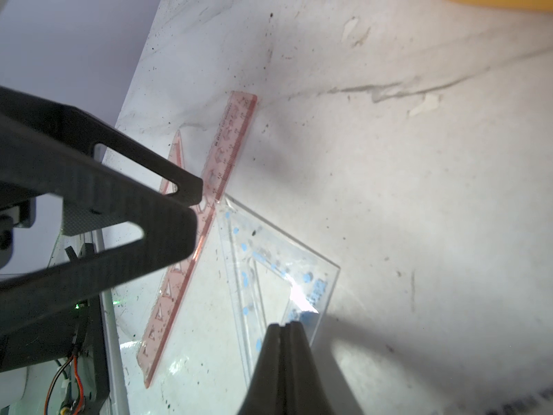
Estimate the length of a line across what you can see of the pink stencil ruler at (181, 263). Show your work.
True size ≈ 20.9 cm
Endpoints: (142, 370), (245, 93)
Size in the image = √((245 - 142)² + (370 - 93)²) = 296 px
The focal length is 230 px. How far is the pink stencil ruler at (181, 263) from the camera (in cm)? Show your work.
Distance from the camera = focal length · true size / size in the image = 230 · 20.9 / 296 = 16.2 cm
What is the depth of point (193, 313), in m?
0.151
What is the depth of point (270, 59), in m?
0.146
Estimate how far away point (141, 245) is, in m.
0.069
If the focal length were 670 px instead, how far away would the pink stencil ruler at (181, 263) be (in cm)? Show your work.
Distance from the camera = focal length · true size / size in the image = 670 · 20.9 / 296 = 47.3 cm
